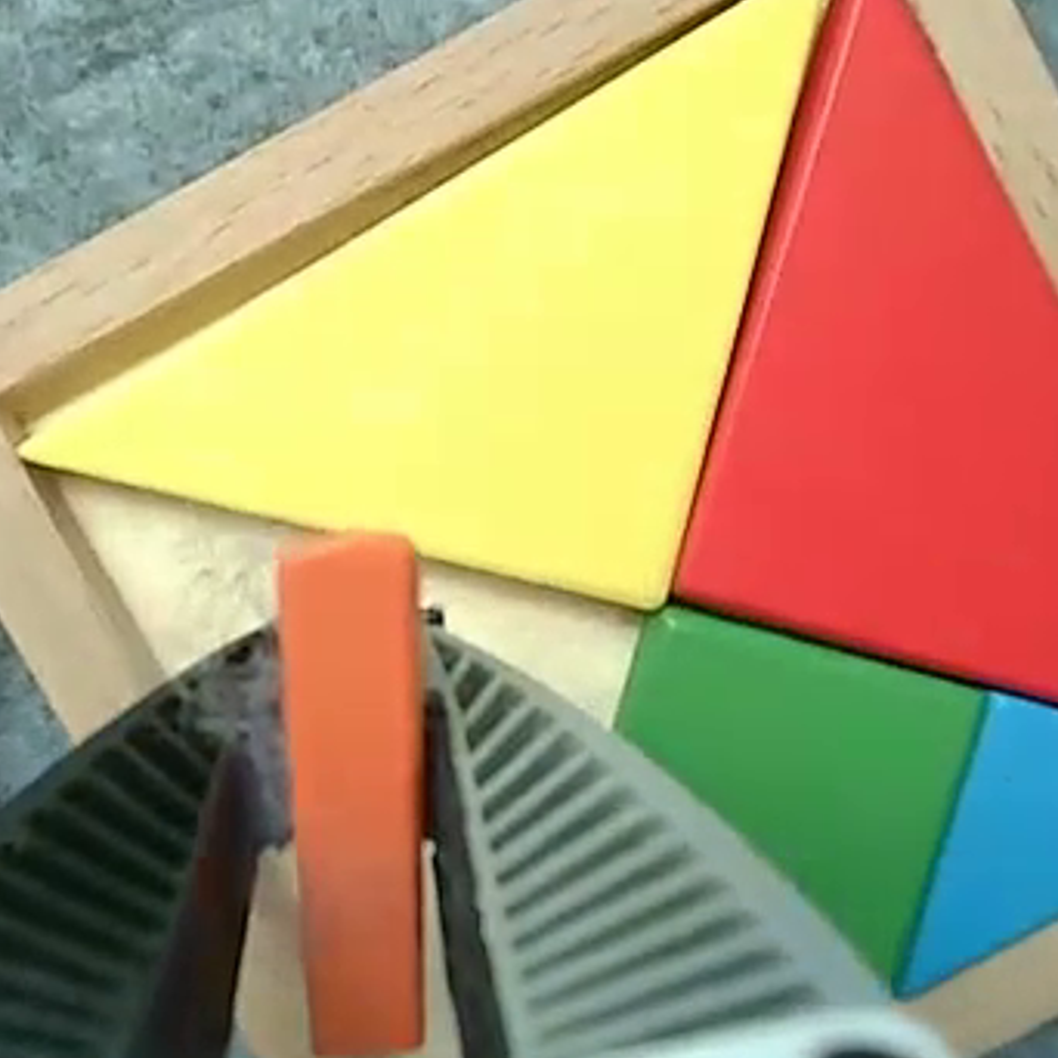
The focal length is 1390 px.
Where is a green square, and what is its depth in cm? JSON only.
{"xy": [799, 756], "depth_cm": 14.2}
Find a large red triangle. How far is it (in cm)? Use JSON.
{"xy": [923, 431], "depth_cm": 14.0}
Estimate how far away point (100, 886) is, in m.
0.097
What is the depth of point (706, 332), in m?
0.140
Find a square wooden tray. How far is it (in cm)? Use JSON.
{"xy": [428, 63], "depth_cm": 14.0}
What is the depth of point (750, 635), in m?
0.141
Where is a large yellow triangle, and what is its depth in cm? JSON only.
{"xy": [490, 338], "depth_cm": 14.0}
